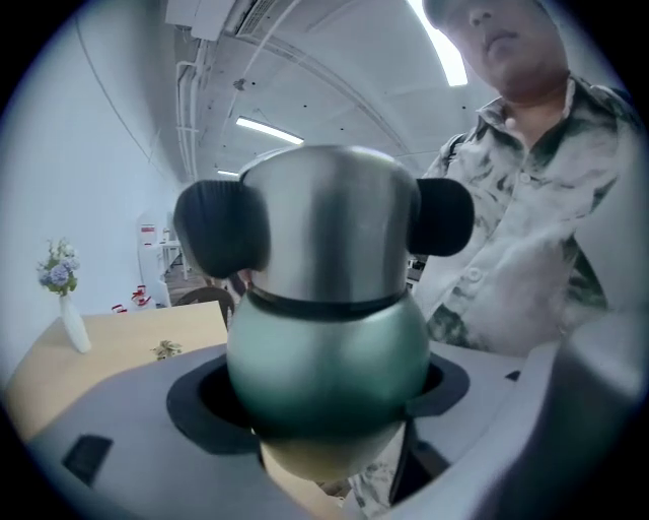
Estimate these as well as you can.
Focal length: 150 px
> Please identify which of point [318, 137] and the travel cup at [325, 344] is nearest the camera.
travel cup at [325, 344]
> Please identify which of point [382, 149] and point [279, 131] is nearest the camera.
point [279, 131]
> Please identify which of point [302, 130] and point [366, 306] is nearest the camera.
point [366, 306]
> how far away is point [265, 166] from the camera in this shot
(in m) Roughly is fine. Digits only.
0.05
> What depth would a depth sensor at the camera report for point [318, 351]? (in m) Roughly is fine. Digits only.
0.05
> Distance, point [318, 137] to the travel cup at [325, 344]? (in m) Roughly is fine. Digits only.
5.07
